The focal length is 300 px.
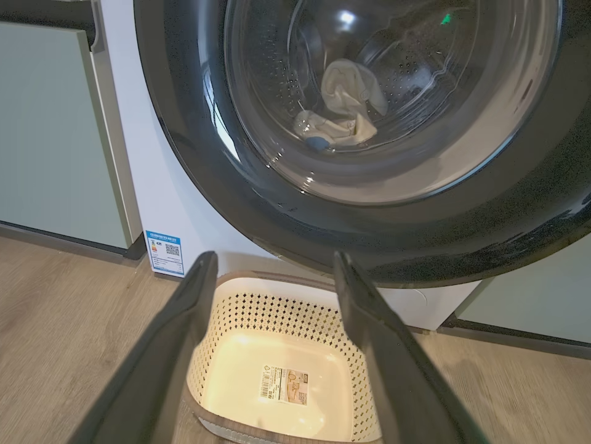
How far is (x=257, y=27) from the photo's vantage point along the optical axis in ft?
1.038

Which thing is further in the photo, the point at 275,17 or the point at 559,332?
the point at 559,332

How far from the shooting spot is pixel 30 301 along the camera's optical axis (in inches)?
21.79

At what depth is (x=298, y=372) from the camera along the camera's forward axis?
52.3 centimetres

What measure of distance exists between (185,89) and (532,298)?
24.18 inches

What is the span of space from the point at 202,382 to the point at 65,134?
0.426 metres

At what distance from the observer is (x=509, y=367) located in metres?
0.610

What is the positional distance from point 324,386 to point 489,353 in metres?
0.360

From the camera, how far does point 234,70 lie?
0.337m

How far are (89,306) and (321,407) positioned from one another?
47.4cm

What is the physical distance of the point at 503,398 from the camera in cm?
56.0

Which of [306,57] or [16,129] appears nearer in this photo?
[306,57]

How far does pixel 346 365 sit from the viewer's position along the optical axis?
0.538 meters

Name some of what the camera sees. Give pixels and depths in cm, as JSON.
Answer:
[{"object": "basket", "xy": [228, 309], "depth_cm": 51.6}]

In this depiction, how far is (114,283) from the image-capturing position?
61.6cm

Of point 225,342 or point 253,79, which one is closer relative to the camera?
point 253,79

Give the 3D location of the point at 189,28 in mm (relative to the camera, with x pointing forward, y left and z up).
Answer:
(295, 109, 199)

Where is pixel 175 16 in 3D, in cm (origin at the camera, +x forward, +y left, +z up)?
(28.5, 12.0, 20.6)
